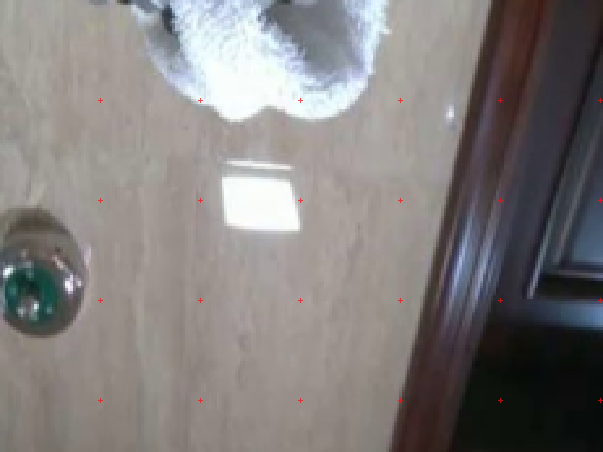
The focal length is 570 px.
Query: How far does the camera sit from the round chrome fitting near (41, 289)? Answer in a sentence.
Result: Looking through the camera, the round chrome fitting near (41, 289) is about 54.5 cm away.
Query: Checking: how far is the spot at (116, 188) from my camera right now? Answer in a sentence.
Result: The spot at (116, 188) is at a depth of 52.8 cm.
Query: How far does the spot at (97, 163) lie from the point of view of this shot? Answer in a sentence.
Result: From the viewpoint of this photo, the spot at (97, 163) is 51.3 cm away.
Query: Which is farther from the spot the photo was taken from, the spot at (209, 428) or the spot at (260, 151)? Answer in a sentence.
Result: For the spot at (209, 428) versus the spot at (260, 151), the deeper object is the spot at (209, 428).
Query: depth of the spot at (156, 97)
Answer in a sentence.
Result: From the viewpoint of this photo, the spot at (156, 97) is 49.1 cm away.
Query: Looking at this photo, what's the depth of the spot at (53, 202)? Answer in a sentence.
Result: The range from the camera to the spot at (53, 202) is 52.5 cm.
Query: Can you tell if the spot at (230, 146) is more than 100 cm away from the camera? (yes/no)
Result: no
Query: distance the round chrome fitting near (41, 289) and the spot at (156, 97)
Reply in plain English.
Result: Straight-line distance, the round chrome fitting near (41, 289) to the spot at (156, 97): 19.5 cm.
